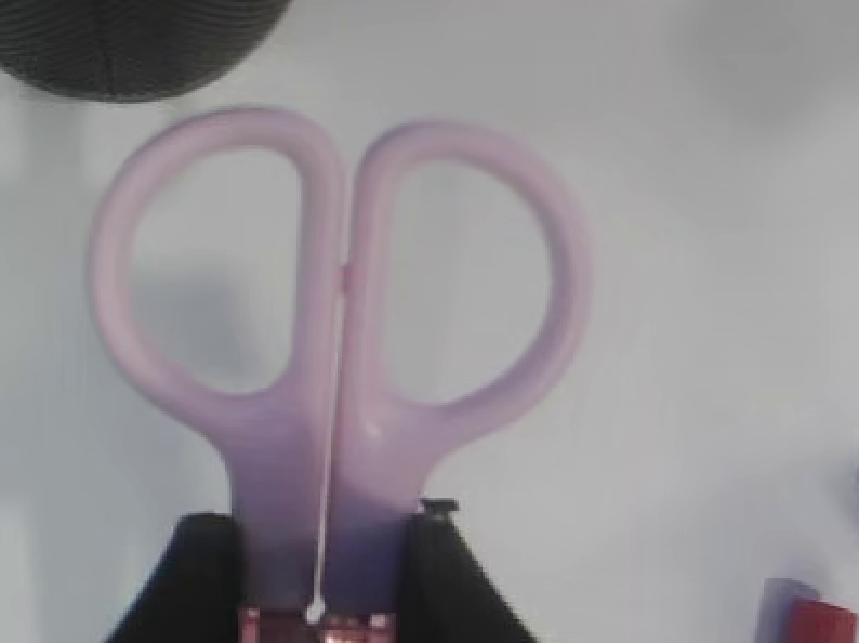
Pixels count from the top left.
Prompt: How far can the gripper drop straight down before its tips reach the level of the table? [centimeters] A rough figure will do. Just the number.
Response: 9

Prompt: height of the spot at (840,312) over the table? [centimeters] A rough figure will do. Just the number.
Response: 0

